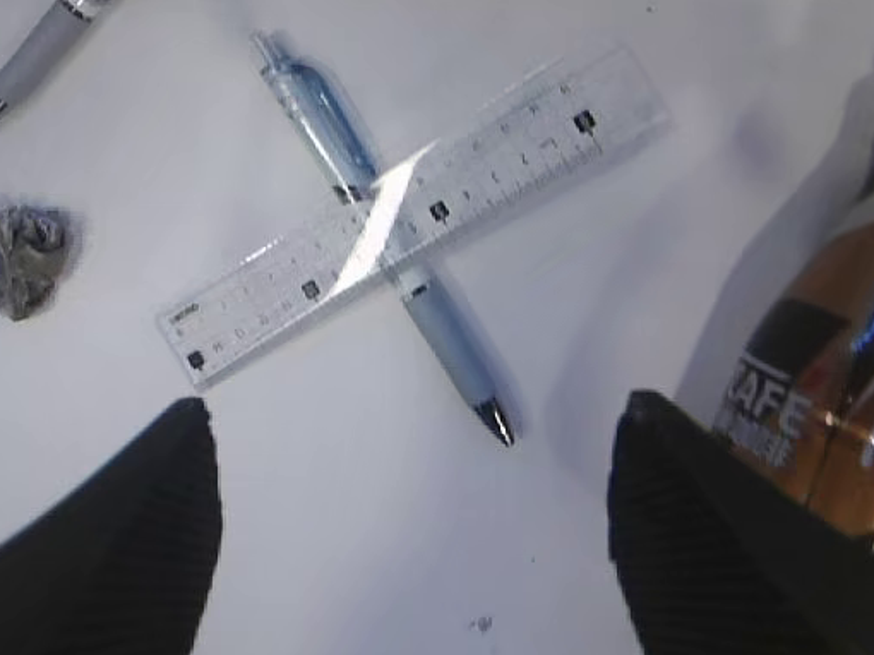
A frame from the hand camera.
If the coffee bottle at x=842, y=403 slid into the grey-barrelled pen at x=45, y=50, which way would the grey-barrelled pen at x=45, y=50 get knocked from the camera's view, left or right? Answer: left
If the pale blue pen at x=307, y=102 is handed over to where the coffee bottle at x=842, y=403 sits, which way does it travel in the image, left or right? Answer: right
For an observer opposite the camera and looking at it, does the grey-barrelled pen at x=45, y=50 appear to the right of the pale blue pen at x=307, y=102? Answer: yes
